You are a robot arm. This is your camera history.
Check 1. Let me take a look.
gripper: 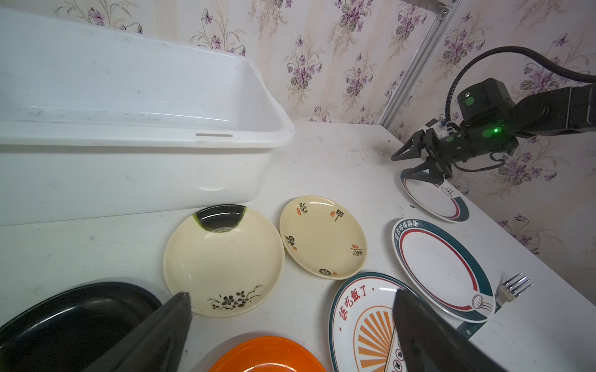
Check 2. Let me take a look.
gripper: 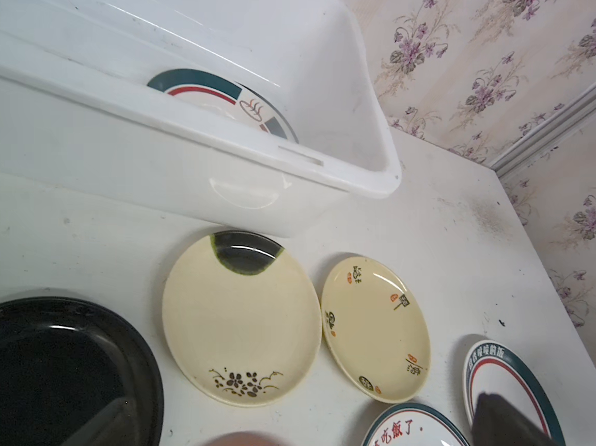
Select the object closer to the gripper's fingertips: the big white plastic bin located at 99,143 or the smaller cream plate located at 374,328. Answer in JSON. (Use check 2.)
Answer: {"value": "big white plastic bin"}
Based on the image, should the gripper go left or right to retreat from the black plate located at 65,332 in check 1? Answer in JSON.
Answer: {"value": "right"}
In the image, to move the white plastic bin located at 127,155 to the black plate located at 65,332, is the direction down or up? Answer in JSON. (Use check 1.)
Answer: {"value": "down"}
